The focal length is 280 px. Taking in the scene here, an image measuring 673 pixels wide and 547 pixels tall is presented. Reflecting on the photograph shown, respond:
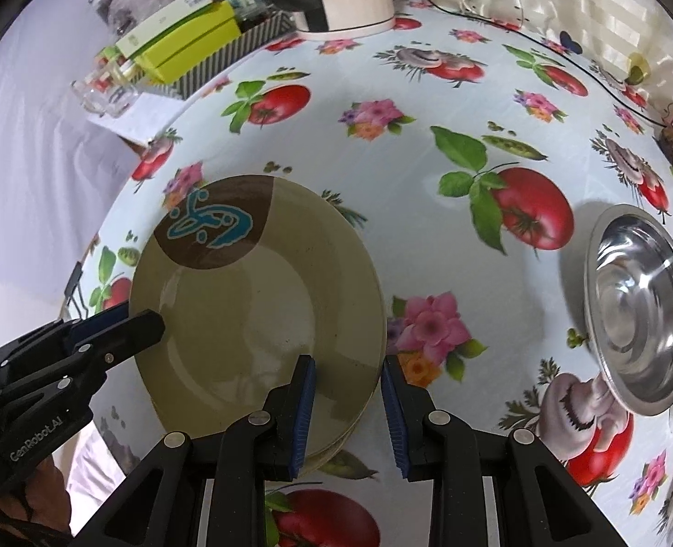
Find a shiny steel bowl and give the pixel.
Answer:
[640, 314]

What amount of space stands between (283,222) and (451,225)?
0.10 metres

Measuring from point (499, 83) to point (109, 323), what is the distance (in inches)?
15.05

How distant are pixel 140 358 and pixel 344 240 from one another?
13.5cm

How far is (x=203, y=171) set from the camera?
0.23m

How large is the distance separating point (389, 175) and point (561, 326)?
14.9 cm

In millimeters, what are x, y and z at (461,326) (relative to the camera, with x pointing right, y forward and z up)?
(68, 143, -28)

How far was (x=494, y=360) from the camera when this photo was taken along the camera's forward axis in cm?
13.2

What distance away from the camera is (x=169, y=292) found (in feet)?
0.48

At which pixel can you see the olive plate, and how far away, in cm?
(258, 309), 14.0 cm

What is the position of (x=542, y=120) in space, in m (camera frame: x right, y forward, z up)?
(0.186, 0.180, 0.144)

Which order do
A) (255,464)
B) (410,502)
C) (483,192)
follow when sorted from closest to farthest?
(255,464) → (410,502) → (483,192)

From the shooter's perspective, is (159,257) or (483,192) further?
(483,192)

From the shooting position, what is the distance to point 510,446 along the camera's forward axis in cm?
5.7

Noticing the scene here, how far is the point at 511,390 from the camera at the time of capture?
124mm

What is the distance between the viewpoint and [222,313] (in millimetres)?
142

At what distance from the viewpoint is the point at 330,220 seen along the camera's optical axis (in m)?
0.13

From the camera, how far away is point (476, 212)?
0.16 m

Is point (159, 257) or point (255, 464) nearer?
point (255, 464)
